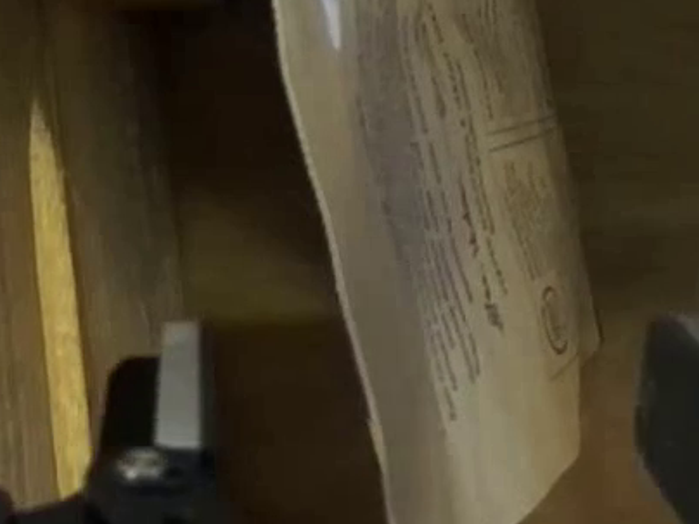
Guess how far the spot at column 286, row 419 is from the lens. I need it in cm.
33.4 centimeters

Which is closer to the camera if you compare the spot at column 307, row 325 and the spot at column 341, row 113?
the spot at column 341, row 113

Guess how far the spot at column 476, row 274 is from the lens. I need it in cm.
20.8 centimeters

